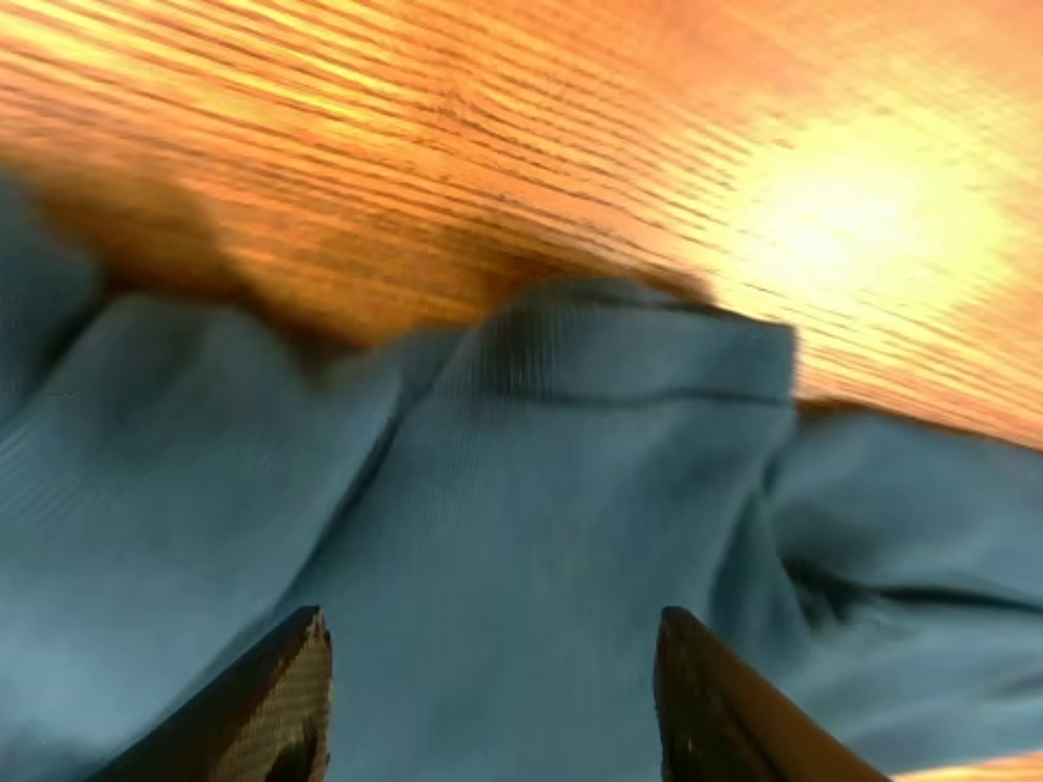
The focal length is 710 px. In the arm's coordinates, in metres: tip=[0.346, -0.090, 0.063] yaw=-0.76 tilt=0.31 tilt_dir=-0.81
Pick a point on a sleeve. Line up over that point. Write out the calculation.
Sleeve: at (987, 563)
Spot straight below the gripper: (397, 400)
Gap right in the picture ≈ 0.206 m
Gap up in the picture ≈ -0.092 m
Picture right, in the arm's axes = (cos(yaw), sin(yaw)) = (cos(-0.76), sin(-0.76)) = (0.725, -0.689)
Picture up, in the arm's axes = (-sin(yaw), cos(yaw)) = (0.689, 0.725)
Move = gap right · picture right + gap up · picture up = 0.206 · (0.725, -0.689) + (-0.092) · (0.689, 0.725) = (0.086, -0.209) m
New position = tip + move = (0.346, -0.090) + (0.086, -0.209) = (0.432, -0.299) m
Length of the move = √(0.086² + (-0.209)²) = 0.226 m
Already lined up (within 0.02 m)? 0.226 ≥ 0.02, so no
